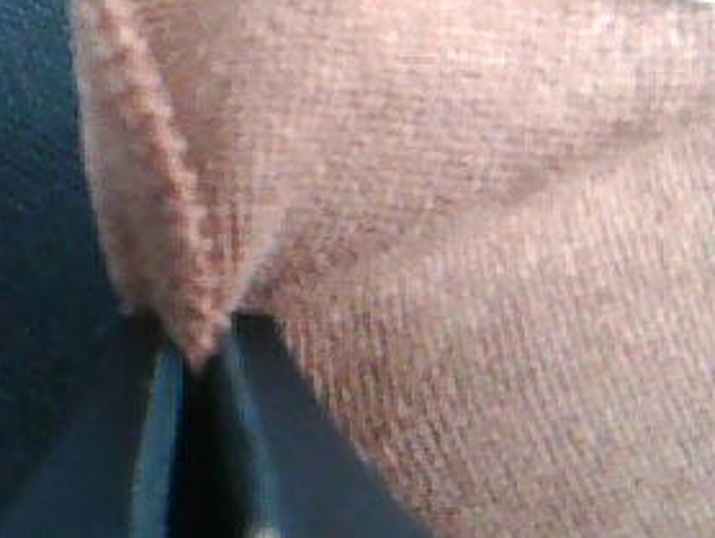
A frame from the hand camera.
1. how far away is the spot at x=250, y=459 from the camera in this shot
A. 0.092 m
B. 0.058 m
A. 0.092 m
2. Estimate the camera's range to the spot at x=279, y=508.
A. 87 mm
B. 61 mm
A. 87 mm
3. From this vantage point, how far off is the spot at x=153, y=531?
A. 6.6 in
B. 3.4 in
B. 3.4 in
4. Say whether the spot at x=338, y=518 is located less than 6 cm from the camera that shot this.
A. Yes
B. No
B. No
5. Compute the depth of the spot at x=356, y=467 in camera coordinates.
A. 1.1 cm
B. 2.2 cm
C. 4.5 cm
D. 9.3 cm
D. 9.3 cm
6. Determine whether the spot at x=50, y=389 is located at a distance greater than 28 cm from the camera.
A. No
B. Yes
A. No
